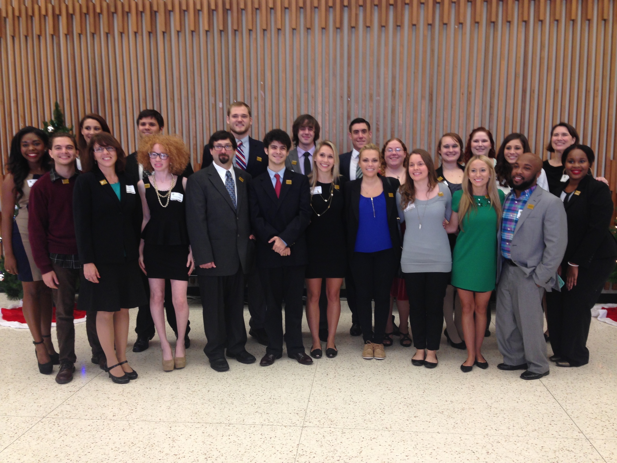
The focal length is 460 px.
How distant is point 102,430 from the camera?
255cm

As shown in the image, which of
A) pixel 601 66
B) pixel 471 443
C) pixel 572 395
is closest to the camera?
pixel 471 443

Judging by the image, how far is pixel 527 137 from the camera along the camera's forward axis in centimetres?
525

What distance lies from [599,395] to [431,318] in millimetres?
1139

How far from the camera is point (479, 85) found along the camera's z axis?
5.16 meters

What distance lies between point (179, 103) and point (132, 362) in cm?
319

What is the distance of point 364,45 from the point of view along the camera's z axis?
525cm

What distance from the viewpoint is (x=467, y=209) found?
3262 millimetres

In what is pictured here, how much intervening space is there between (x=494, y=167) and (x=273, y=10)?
126 inches

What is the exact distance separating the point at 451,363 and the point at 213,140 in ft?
7.97

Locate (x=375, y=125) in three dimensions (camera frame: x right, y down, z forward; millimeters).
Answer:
(779, -1229, 5336)

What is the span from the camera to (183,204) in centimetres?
327

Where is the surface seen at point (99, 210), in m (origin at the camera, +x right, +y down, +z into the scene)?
(-1.37, -0.14, 3.01)

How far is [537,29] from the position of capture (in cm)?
505

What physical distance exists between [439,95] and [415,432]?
12.8 ft

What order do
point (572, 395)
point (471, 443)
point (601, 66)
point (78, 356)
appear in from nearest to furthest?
point (471, 443)
point (572, 395)
point (78, 356)
point (601, 66)

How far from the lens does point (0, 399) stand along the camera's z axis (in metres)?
2.96

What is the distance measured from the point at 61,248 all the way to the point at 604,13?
573 cm

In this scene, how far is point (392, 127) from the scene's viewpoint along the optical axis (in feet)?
17.4

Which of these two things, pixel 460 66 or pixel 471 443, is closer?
pixel 471 443

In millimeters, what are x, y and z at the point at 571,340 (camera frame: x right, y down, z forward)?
(1946, 804, 3412)

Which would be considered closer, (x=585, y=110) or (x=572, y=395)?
(x=572, y=395)

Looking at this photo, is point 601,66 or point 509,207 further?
point 601,66
